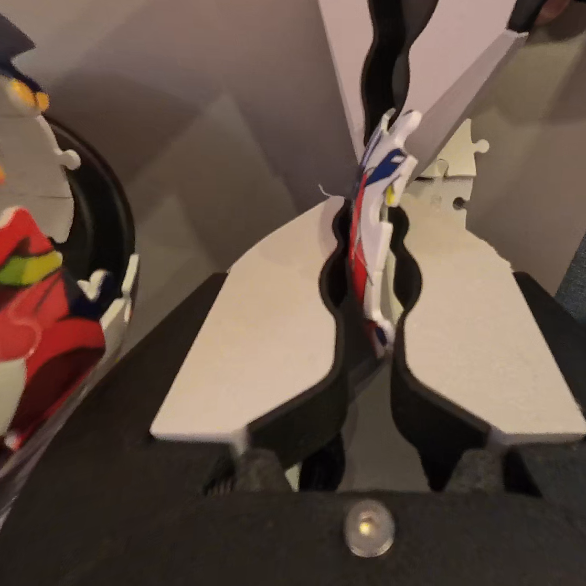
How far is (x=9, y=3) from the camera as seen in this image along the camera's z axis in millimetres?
146

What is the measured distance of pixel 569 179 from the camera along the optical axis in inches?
6.47

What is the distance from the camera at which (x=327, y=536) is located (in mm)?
53

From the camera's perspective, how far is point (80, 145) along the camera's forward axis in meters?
0.15

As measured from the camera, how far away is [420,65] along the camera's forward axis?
0.10 meters

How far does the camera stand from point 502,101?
15.7 cm

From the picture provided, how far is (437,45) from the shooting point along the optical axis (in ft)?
0.31

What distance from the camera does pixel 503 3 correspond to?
8.0cm

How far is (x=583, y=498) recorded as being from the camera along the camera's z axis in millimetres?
53
